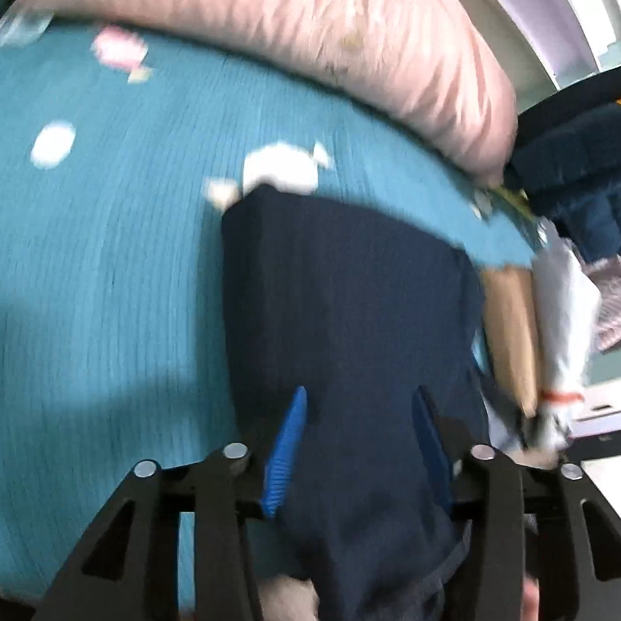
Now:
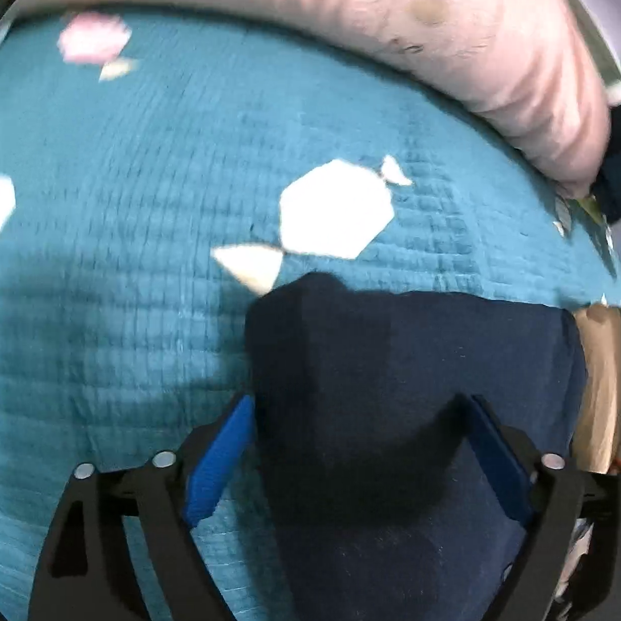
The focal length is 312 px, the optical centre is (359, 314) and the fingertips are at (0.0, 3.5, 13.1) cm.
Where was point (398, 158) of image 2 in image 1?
[325, 143]
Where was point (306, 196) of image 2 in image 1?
[260, 164]
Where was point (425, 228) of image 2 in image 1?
[342, 190]
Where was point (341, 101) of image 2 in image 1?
[288, 107]
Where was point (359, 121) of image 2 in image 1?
[300, 119]
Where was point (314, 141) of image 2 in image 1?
[267, 130]
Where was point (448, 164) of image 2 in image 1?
[365, 151]
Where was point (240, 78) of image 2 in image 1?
[222, 87]
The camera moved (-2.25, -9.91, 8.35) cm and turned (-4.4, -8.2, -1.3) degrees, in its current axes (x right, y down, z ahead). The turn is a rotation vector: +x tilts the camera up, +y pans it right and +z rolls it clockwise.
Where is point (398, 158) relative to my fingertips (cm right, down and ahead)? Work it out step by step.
Match in image 1: (325, 143)
Lens distortion: too large to triangulate
Depth ≈ 24.4 cm
Right of the camera ≈ 3.4 cm
Down from the camera ≈ -13.5 cm
From the fingertips = (right, down, depth) − fingertips = (3.4, -13.5, 24.4) − (0.0, 3.5, 13.1) = (3.4, -17.0, 11.3) cm
Is that point where the fingertips would close? no
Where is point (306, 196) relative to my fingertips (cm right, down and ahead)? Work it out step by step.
Match in image 1: (260, 164)
Lens distortion: too large to triangulate
Depth ≈ 18.7 cm
Right of the camera ≈ -3.4 cm
Down from the camera ≈ -7.6 cm
From the fingertips = (right, down, depth) − fingertips = (-3.4, -7.6, 18.7) − (0.0, 3.5, 13.1) = (-3.4, -11.1, 5.6) cm
Is that point where the fingertips would close? no
